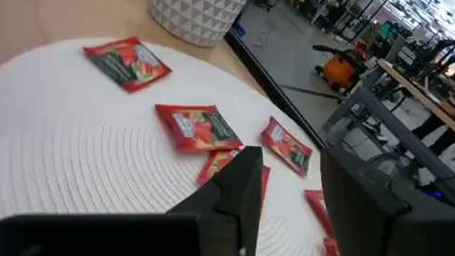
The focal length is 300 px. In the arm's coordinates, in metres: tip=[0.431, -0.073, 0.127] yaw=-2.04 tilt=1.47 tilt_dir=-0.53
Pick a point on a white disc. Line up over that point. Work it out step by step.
White disc: at (41, 146)
Where the gripper would land: below the image
Offset right in the image: about -0.106 m
Offset up in the image: about 0.071 m
Image right, in the arm's axes = (cos(yaw), sin(yaw)) = (cos(-2.04), sin(-2.04)) = (-0.452, -0.892)
Image up, in the arm's axes = (-sin(yaw), cos(yaw)) = (0.892, -0.452)
Move = offset right * image right + offset up * image up = -0.106 * (-0.452, -0.892) + 0.071 * (0.892, -0.452) = (0.111, 0.062) m
Goal = tip + move = (0.431, -0.073) + (0.111, 0.062) = (0.542, -0.011) m
Length of the move = sqrt(0.111^2 + 0.062^2) = 0.127 m
Lined up before the move (within 0.02 m)? 0.127 >= 0.02, so no
